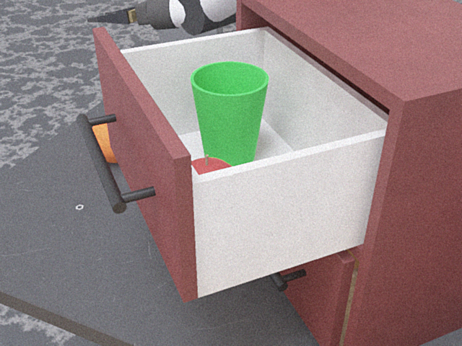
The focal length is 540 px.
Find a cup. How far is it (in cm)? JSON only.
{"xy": [229, 113], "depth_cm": 51.1}
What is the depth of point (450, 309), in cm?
56.9
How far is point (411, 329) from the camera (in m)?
0.558
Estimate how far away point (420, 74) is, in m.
0.405
